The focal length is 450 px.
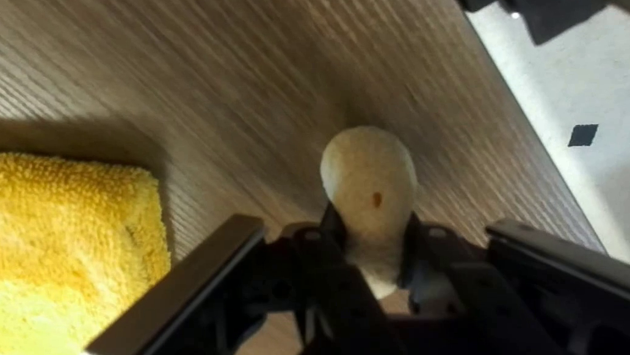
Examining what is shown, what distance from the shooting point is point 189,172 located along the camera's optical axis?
0.537 feet

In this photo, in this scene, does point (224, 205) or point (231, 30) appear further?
point (224, 205)

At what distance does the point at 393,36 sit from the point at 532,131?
65mm

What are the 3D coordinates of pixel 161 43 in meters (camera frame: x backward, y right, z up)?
(-0.134, -0.047, 0.041)

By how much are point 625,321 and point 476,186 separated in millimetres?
80

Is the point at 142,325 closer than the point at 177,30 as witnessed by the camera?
Yes

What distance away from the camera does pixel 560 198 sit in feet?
0.600

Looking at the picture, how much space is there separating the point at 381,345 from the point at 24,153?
0.142 meters

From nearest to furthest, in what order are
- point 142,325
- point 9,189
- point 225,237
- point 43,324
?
point 142,325 → point 225,237 → point 9,189 → point 43,324

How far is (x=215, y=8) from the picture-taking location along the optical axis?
129 mm

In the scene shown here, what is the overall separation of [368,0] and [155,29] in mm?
64

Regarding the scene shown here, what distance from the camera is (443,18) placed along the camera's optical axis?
0.441 ft

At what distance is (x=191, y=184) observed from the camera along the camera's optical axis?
0.168 metres

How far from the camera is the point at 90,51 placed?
13.4cm

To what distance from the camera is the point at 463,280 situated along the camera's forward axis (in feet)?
0.338

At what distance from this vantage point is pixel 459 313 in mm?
98

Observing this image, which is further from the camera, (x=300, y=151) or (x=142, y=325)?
(x=300, y=151)

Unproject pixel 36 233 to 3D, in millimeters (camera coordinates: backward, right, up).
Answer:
(-156, -100, -20)

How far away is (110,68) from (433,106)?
106 millimetres

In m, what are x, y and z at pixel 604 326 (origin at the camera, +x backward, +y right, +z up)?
(-0.108, 0.067, -0.034)

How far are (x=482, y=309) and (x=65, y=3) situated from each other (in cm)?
13.4

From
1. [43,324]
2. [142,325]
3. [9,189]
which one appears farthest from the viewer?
[43,324]

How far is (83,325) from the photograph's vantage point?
18.5 centimetres
